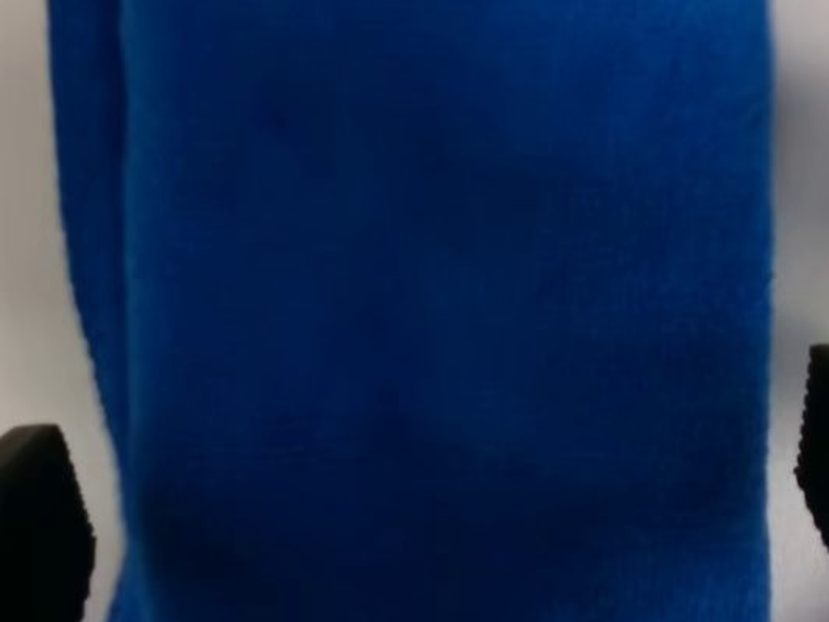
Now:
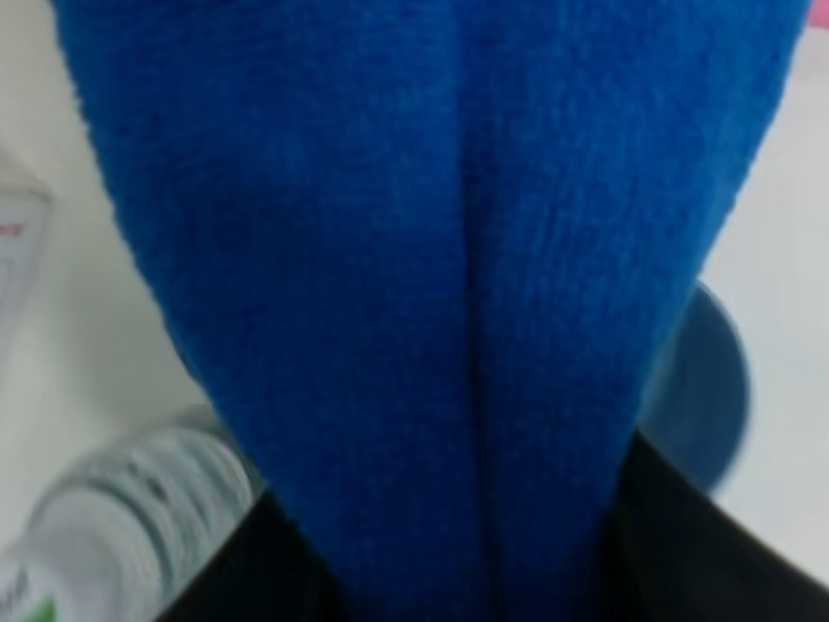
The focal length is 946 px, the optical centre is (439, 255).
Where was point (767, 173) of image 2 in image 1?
out of view
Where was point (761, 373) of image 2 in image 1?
out of view
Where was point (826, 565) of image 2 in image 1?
out of view
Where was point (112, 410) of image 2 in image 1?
out of view
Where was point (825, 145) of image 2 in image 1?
out of view
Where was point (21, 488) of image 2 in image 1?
out of view
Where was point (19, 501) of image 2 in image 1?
out of view
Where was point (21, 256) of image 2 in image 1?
out of view
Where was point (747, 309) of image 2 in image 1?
out of view
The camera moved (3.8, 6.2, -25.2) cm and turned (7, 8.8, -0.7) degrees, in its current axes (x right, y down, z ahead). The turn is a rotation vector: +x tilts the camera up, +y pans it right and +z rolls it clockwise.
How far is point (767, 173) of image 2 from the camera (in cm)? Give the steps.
Same point in image 1: out of view, so can't triangulate
Depth by eye ≈ 36.1 cm
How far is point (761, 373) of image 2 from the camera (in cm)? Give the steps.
Same point in image 1: out of view, so can't triangulate
Depth by eye ≈ 35.6 cm
